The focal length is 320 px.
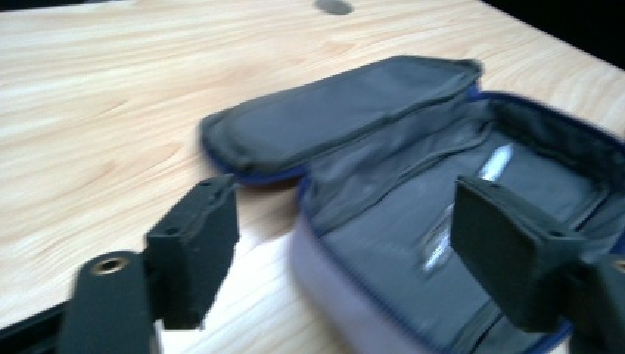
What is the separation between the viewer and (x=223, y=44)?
0.315m

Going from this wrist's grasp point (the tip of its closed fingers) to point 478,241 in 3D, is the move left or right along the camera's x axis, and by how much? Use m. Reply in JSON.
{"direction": "right", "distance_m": 0.035}

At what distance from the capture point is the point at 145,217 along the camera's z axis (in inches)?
7.19

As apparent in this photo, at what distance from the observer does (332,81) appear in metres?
0.270

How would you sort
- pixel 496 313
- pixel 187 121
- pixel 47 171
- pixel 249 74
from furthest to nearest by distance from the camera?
pixel 249 74, pixel 187 121, pixel 47 171, pixel 496 313

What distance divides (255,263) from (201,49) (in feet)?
0.742

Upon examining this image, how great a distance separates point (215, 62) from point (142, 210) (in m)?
0.165

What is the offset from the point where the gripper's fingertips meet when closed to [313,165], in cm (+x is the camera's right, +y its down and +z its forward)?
(-0.9, -1.4, 6.8)

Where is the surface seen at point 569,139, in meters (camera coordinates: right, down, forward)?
(0.181, -0.027, 0.224)

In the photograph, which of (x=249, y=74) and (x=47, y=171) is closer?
(x=47, y=171)

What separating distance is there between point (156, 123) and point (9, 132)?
9.0cm

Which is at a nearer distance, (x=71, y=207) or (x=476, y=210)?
(x=476, y=210)

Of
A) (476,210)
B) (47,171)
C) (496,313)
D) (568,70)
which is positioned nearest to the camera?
(476,210)

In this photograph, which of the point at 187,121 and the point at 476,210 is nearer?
the point at 476,210

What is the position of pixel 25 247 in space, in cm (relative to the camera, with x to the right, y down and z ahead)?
(-14.7, 3.6, 16.3)

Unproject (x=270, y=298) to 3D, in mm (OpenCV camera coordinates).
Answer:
(-22, 62, 163)

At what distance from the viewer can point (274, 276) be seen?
0.560 feet

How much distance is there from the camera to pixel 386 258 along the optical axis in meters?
0.177

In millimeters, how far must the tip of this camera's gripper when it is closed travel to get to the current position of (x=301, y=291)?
77

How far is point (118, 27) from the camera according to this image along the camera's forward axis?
1.019ft

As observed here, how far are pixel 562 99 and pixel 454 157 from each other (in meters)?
0.197

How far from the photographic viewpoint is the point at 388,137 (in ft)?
0.677

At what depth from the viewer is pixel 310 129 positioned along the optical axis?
20.0 centimetres

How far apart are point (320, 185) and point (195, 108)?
5.13 inches

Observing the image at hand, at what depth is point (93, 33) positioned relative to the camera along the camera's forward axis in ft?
0.979

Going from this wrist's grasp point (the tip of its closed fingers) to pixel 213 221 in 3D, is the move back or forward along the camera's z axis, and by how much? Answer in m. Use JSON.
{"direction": "back", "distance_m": 0.033}

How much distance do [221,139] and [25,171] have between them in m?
0.119
